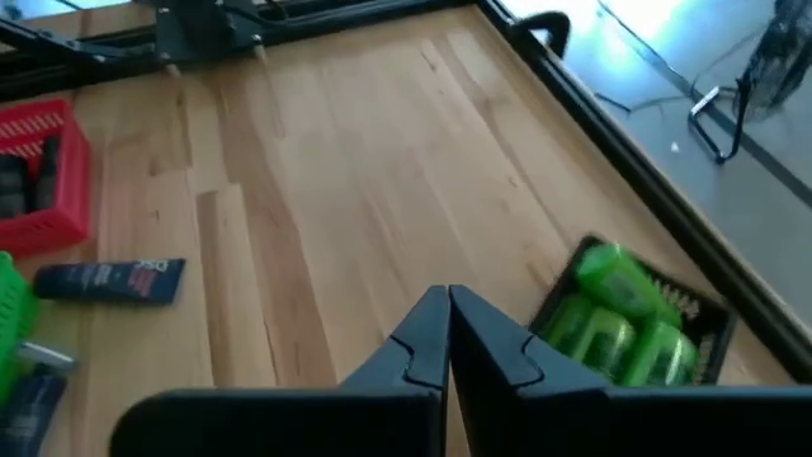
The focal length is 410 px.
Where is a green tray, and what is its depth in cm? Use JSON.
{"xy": [18, 300], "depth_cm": 31.0}
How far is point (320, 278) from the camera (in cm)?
35.1
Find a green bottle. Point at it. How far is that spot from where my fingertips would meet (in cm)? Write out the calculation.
Where the fingertips would meet: at (454, 297), depth ≈ 10.9 cm
Green bottle: at (613, 278), depth ≈ 27.7 cm
Forward = object depth − fingertip depth = 27.7 − 10.9 = 16.8 cm
Right of the fingertips ≈ 12.4 cm
Down from the fingertips ≈ 1.6 cm
Total distance = √(forward² + right² + down²) = √(16.8² + 12.4² + 1.6²) = 20.9 cm
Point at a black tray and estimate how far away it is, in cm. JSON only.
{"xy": [708, 319], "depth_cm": 28.2}
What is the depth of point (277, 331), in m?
0.33
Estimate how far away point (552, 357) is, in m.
0.07
